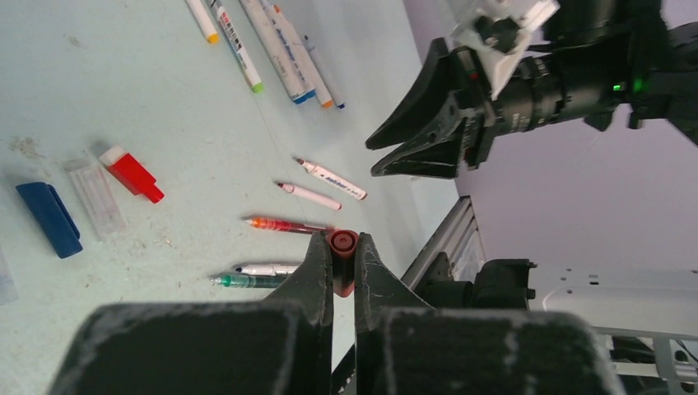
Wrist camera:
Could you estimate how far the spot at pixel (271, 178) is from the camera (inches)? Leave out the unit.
12.5
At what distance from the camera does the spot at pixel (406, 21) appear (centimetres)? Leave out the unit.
62.7
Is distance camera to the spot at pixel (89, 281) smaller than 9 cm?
No.
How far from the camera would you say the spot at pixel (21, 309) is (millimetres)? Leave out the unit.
172
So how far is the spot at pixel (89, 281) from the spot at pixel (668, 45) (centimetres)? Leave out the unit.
39.1
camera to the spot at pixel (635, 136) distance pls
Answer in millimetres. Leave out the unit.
577
